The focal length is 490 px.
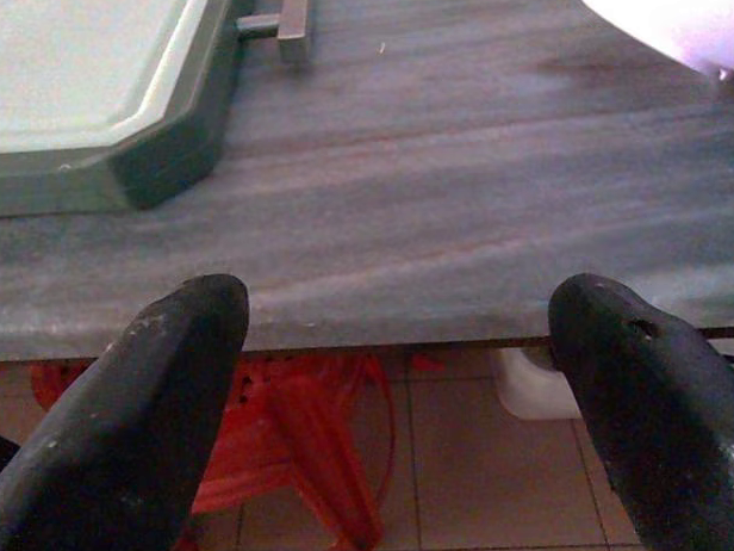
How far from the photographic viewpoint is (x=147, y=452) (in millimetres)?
61

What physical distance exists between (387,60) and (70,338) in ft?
0.511

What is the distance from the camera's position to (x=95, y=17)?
0.653 ft

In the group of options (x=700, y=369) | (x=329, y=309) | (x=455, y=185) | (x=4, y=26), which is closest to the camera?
(x=700, y=369)

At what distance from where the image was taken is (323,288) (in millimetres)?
133

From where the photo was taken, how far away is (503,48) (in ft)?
0.659

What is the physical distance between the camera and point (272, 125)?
0.588 feet

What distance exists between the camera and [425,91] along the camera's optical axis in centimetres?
18.6

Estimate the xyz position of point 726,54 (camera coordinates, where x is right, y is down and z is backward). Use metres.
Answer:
(0.113, -0.070, -0.151)

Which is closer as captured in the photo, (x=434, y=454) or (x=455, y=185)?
(x=455, y=185)

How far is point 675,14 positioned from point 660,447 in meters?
0.136

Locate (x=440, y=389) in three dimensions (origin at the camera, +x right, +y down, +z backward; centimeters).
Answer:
(12.7, 19.8, -83.7)

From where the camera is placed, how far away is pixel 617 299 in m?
0.084

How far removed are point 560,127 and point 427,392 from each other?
0.715 m

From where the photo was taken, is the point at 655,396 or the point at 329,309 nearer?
the point at 655,396

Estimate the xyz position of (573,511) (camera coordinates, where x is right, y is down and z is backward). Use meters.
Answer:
(0.312, 0.355, -0.721)

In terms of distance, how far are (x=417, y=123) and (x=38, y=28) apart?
0.520 ft

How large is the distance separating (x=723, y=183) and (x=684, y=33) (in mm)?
47

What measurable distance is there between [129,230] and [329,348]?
0.073 m

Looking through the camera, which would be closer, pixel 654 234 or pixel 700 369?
pixel 700 369

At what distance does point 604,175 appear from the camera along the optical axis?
0.152 m

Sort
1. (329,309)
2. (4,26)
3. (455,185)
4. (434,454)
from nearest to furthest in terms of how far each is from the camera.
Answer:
(329,309) < (455,185) < (4,26) < (434,454)

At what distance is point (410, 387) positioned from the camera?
84.2 centimetres
